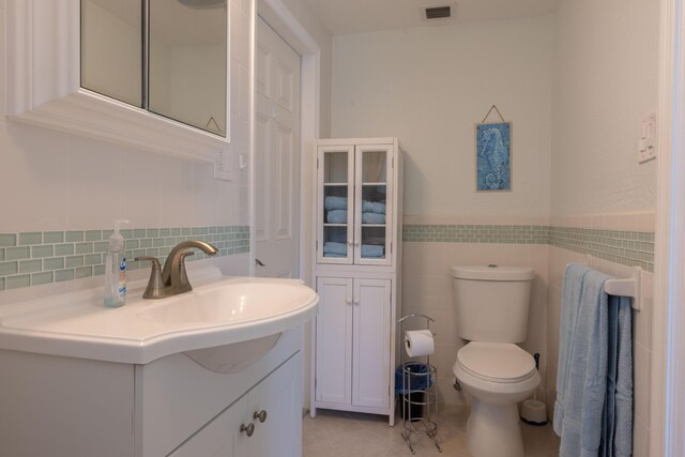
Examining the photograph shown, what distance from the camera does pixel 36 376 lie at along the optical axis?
0.74 m

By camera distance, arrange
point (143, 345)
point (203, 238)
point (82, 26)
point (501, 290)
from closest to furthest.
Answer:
point (143, 345)
point (82, 26)
point (203, 238)
point (501, 290)

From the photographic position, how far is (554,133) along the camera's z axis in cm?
243

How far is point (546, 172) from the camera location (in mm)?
2527

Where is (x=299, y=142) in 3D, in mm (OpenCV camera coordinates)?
(-257, -507, 2479)

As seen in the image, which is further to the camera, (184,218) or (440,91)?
(440,91)

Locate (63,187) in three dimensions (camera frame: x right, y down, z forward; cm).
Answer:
(-62, -9, 92)

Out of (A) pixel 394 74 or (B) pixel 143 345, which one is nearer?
(B) pixel 143 345

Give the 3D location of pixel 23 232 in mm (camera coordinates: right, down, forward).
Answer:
(-641, 9, 839)

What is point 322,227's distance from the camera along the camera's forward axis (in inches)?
94.5

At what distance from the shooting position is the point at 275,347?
3.84ft

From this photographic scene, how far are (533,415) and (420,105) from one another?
197 cm

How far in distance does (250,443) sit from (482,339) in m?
1.65

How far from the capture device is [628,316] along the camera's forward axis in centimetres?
132

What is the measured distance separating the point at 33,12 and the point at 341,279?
5.98 ft

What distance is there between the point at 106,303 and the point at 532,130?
2.44m

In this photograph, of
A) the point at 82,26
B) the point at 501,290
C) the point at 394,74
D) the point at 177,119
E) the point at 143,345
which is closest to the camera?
the point at 143,345

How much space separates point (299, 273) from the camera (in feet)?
8.09

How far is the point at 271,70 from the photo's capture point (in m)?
2.12

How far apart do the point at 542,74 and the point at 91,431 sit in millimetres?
2747

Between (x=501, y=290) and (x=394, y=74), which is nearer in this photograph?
(x=501, y=290)

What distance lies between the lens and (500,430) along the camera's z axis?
201cm

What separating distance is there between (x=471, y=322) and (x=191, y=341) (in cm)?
193
